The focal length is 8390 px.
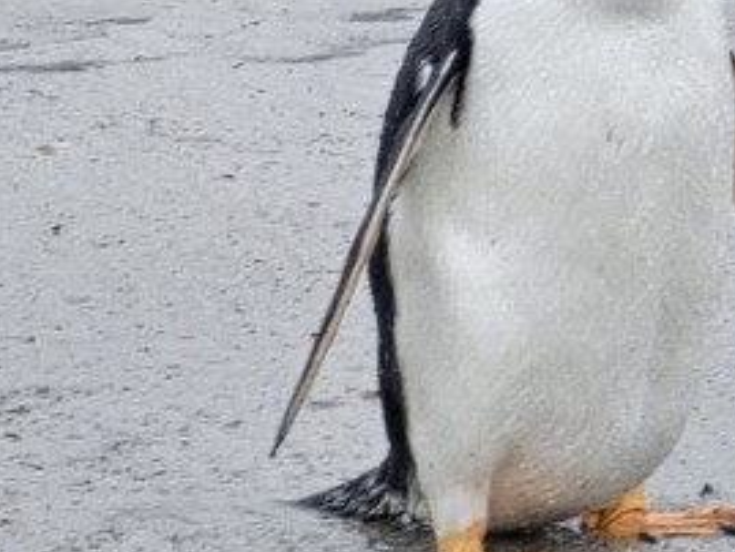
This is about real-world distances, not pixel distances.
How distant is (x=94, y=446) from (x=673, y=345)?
96cm

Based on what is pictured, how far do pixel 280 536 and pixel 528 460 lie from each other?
0.98ft

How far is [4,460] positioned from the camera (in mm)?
9257

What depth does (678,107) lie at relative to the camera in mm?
8426

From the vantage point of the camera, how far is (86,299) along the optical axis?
34.5ft

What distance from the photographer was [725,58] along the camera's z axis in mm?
8573

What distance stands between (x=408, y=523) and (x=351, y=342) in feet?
4.78

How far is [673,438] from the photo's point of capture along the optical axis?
8.73 meters

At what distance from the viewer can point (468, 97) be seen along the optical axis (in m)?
8.44

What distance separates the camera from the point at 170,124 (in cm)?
1211

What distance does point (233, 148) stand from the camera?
11861 mm

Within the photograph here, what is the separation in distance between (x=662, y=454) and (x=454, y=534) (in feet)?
0.88

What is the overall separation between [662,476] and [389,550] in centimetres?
69

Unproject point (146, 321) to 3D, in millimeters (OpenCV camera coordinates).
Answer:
(-273, 56, 10356)

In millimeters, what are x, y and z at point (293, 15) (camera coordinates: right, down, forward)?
(-116, -411, 13225)

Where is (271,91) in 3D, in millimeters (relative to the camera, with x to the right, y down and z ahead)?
(-142, -273, 12430)

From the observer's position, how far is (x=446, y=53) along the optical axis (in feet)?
27.6
